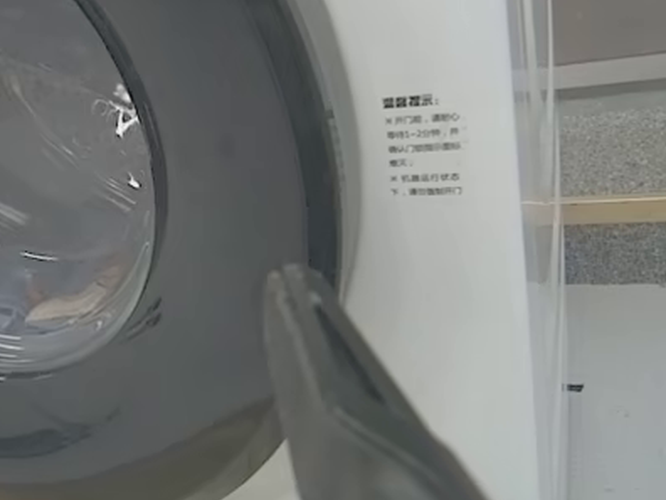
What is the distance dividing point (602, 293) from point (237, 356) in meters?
0.75

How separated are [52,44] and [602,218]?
77.6 centimetres

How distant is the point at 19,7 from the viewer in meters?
0.39

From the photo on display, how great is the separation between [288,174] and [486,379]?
147mm

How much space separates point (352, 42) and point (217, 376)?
0.569 ft

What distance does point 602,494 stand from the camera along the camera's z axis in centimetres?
81.8

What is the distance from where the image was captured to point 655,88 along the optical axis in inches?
48.05

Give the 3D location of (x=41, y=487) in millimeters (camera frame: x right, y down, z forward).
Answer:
(-175, 147, 496)

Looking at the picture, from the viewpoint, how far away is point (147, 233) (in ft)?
1.40

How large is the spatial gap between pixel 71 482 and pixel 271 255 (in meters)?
0.22

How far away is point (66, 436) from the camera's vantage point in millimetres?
484

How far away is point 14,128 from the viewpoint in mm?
466

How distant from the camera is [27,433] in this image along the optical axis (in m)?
0.50

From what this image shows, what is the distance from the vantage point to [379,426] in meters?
0.09

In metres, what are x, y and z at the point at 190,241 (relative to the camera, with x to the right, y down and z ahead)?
(-0.066, -0.003, 0.394)

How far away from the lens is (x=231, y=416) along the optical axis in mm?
423

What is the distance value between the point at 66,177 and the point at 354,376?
16.31 inches

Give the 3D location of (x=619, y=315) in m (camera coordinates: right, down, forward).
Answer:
(0.303, 0.069, 1.039)
